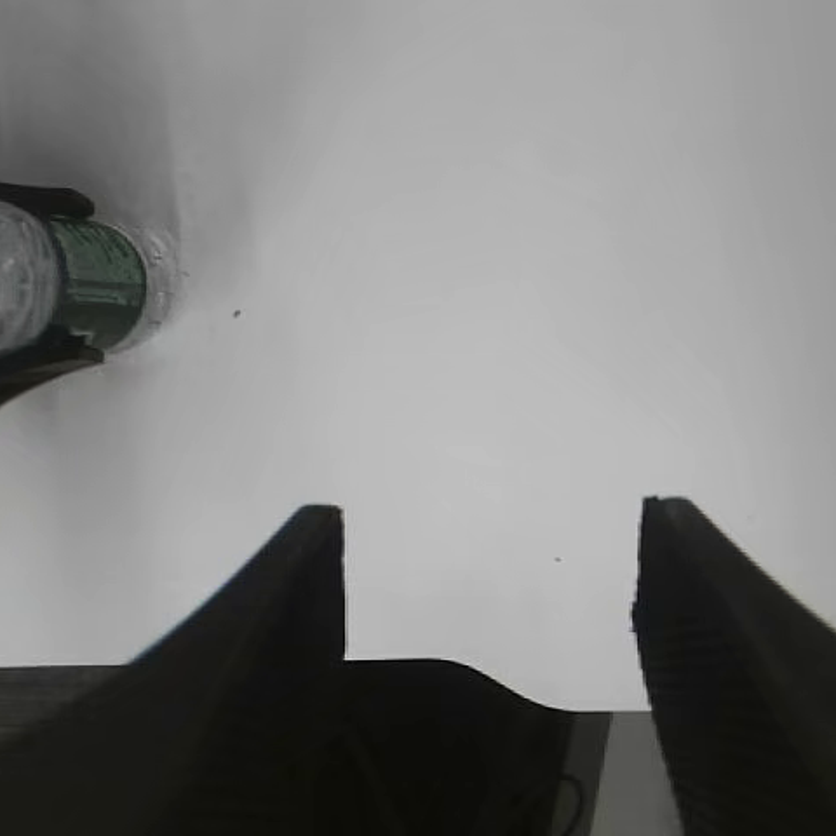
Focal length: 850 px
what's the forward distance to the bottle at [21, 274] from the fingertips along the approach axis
7.6 in
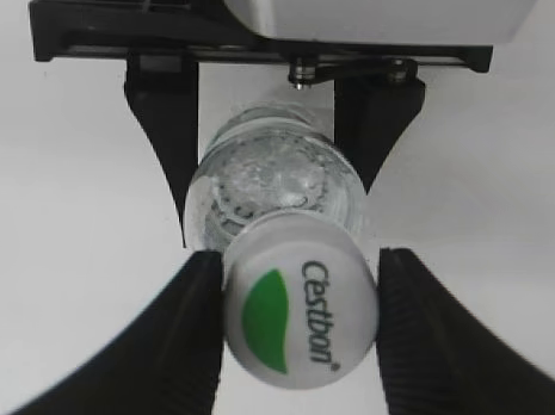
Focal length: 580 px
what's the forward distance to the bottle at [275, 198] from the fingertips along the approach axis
1.5 in
